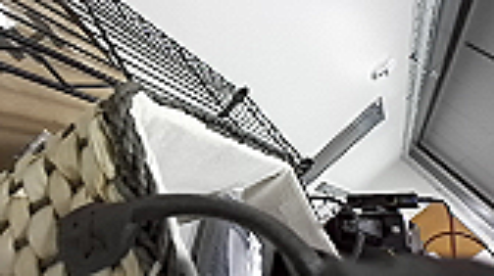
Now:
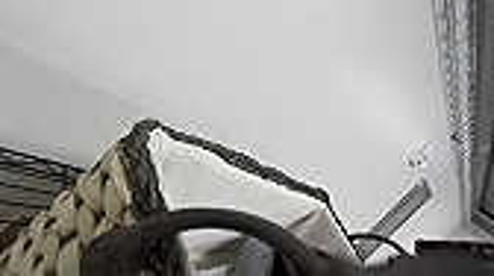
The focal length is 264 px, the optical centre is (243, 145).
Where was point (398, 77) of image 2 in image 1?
out of view
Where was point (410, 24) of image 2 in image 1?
out of view
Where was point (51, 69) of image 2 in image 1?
out of view
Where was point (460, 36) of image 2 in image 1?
out of view
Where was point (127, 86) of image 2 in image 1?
out of view
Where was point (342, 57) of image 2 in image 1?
out of view
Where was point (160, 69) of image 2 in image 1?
out of view
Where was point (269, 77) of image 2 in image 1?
out of view
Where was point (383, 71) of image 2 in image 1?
out of view
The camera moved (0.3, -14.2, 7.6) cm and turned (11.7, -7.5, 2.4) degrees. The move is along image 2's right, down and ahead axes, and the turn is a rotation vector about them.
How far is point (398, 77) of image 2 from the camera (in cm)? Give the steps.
Match in image 1: out of view, so can't triangulate
Depth by eye: about 79.1 cm
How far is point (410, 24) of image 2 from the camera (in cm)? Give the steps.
Match in image 1: out of view, so can't triangulate
Depth by eye: about 68.7 cm
